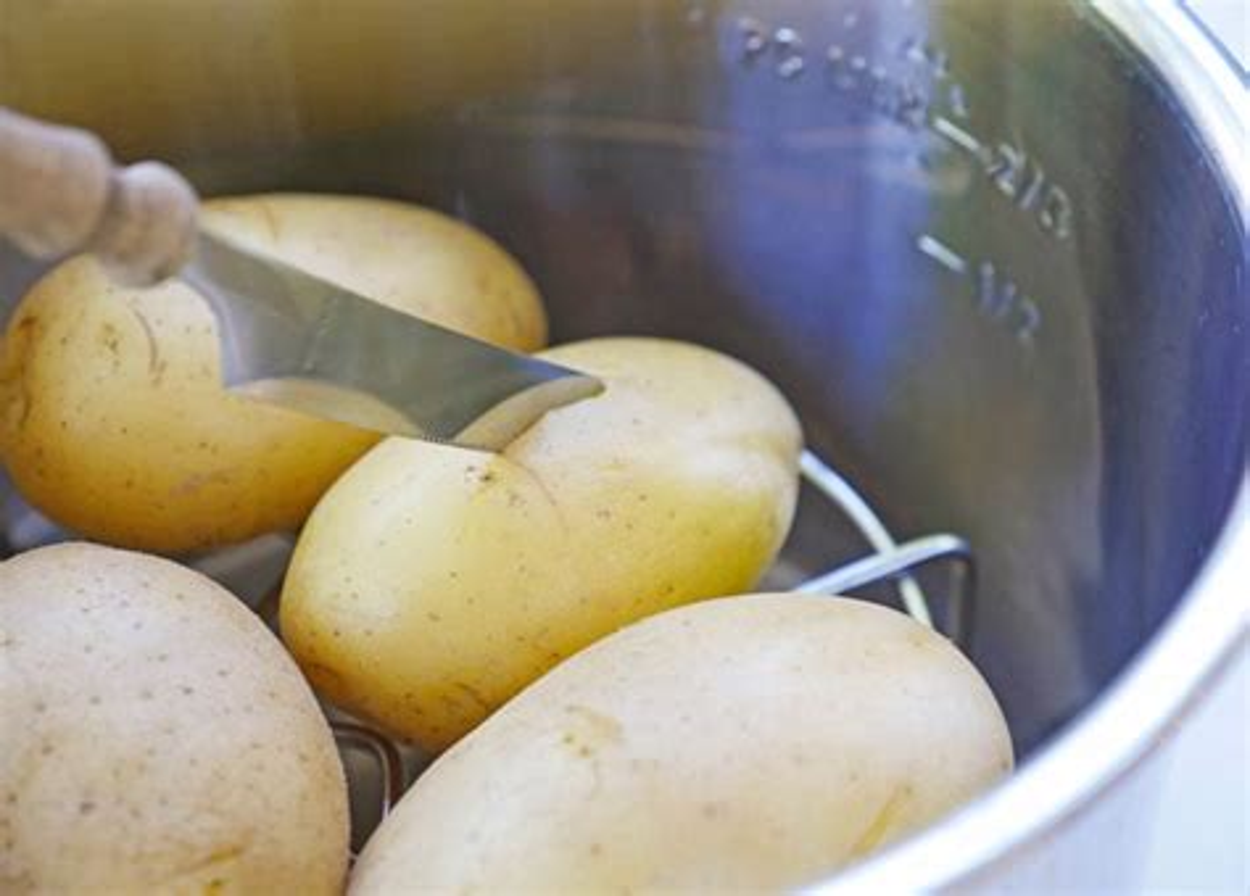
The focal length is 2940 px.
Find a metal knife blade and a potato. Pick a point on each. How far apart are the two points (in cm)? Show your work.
Metal knife blade: pixel (365, 357), depth ≈ 45.3 cm
Potato: pixel (541, 536), depth ≈ 46.7 cm
Gap across the image ≈ 3.9 cm
Depth gap = 46.7 - 45.3 = 1.4 cm
Total distance = √(gap across the image² + depth gap²) = √(3.9² + 1.4²) = 4.1 cm
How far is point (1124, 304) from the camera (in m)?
0.497
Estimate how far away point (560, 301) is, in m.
0.585
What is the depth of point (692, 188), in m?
0.569
